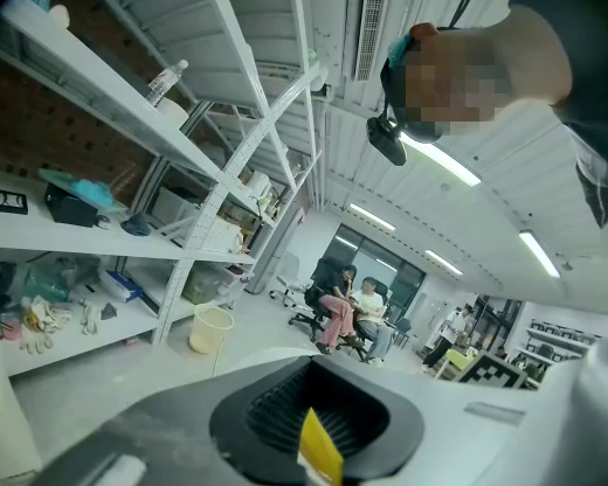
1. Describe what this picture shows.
A wide-angle view of a bright workshop-like room with white shelves of assorted items on the left, people seated in the background, and a person wearing head-mounted gear leaning in at the top right.
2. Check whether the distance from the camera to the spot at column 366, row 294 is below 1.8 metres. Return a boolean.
False
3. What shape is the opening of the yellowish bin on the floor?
Round
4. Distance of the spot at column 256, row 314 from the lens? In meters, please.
1.89
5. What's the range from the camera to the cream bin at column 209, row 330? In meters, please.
0.86
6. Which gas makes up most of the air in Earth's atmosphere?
Nitrogen
